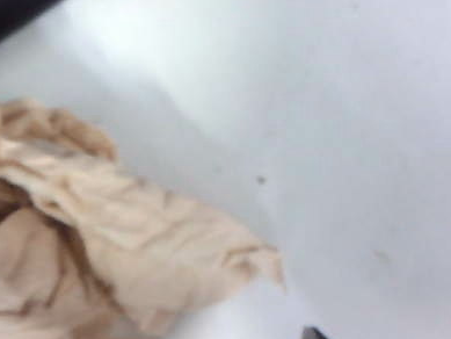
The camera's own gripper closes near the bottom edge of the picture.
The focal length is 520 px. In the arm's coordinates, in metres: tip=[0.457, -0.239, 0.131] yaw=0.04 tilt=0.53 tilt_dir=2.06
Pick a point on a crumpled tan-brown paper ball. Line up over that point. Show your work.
Crumpled tan-brown paper ball: at (12, 247)
Where the gripper would land: (120, 302)
Offset right in the image ≈ -0.020 m
Offset up in the image ≈ 0.012 m
Image right, in the arm's axes = (cos(yaw), sin(yaw)) = (cos(0.04), sin(0.04)) = (0.999, 0.040)
Image up, in the arm's axes = (-sin(yaw), cos(yaw)) = (-0.040, 0.999)
Move = offset right × image right + offset up × image up = -0.020 × (0.999, 0.040) + 0.012 × (-0.040, 0.999) = (-0.020, 0.011) m
New position = tip + move = (0.457, -0.239) + (-0.020, 0.011) = (0.437, -0.228) m
Distance to move = √((-0.020)² + 0.011²) = 0.023 m
Lined up before moving (within 0.02 m)? 0.023 ≥ 0.02, so no
